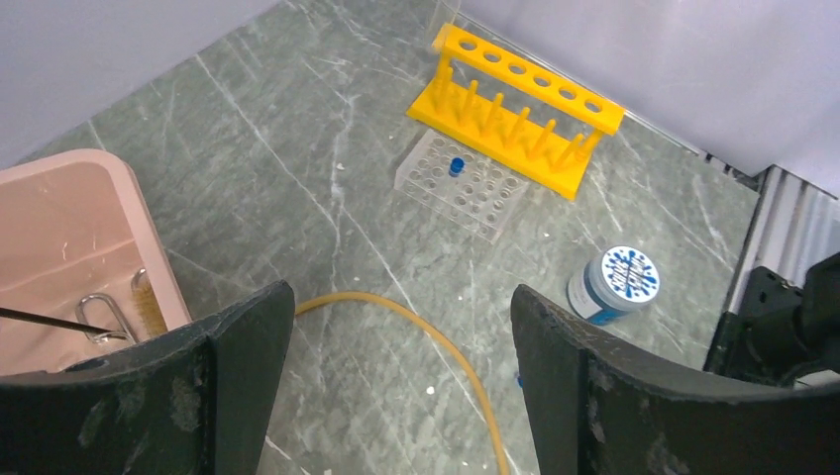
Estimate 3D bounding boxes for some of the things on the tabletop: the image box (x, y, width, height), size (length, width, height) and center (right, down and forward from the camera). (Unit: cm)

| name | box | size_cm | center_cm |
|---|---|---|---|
| yellow test tube rack | [407, 24, 217, 176] | [22.7, 19.4, 9.2] | [13.6, -18.9, 53.9] |

